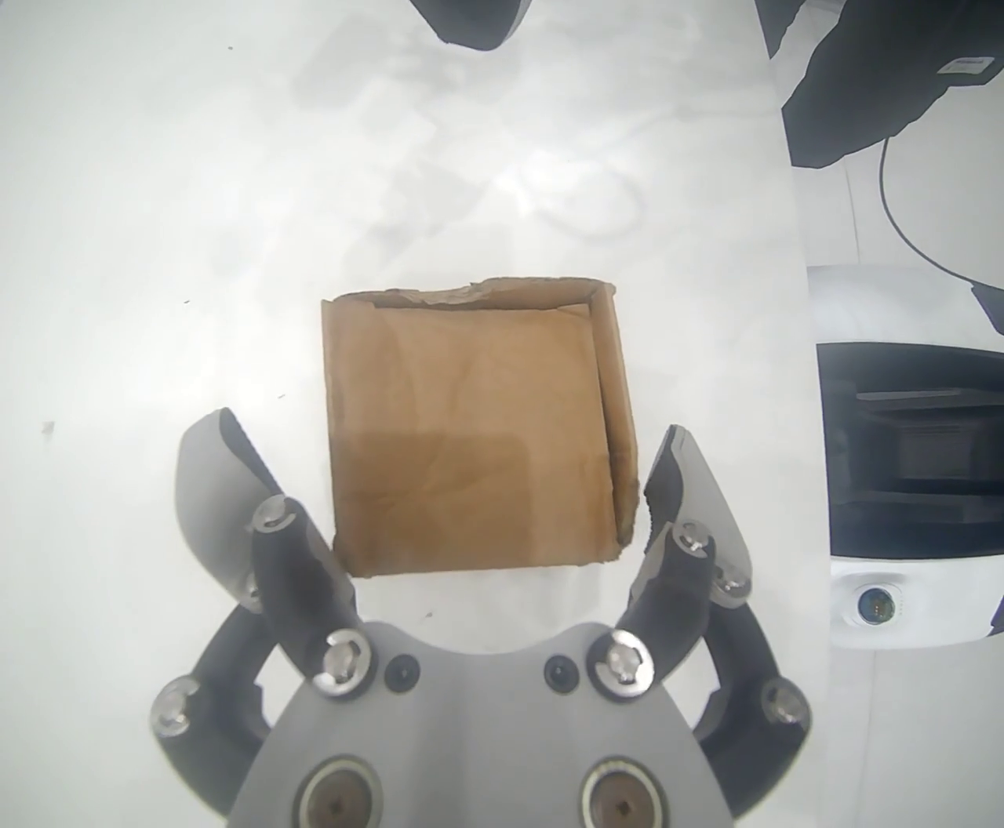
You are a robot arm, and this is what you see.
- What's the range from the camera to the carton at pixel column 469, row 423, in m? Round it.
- The range from the camera to the carton at pixel column 469, row 423 is 0.11 m.
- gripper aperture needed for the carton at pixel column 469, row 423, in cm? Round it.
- The real-world width of the carton at pixel column 469, row 423 is close to 9 cm.
